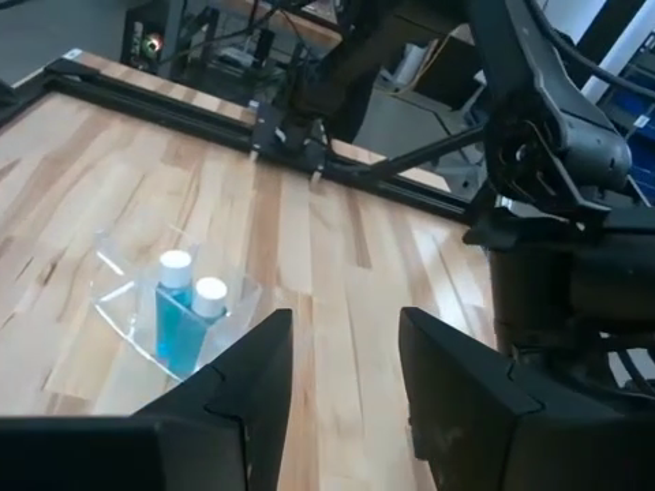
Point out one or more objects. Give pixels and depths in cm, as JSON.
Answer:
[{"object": "cup", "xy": [179, 321], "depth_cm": 33.4}]

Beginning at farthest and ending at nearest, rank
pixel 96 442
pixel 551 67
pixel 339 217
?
pixel 339 217 > pixel 551 67 > pixel 96 442

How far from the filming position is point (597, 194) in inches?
10.39

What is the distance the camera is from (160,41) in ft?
7.241

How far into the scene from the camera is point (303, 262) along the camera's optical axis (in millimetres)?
547

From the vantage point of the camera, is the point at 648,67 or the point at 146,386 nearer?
the point at 146,386

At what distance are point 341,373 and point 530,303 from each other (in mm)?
220

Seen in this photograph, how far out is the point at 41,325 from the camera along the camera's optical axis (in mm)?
346

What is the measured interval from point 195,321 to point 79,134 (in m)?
0.396

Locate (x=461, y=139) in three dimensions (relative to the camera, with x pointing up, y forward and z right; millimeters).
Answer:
(170, 720, 216)

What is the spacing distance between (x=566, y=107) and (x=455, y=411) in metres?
0.258

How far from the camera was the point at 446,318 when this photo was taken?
0.571 metres

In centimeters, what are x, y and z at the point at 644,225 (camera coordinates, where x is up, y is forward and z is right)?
(0.9, 21.6, 15.2)

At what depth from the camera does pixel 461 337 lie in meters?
0.087

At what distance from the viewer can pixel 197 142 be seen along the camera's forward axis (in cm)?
67.9

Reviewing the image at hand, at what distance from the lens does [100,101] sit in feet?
2.147

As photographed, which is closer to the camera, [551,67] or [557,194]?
[557,194]

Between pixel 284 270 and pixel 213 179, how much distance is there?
190 mm
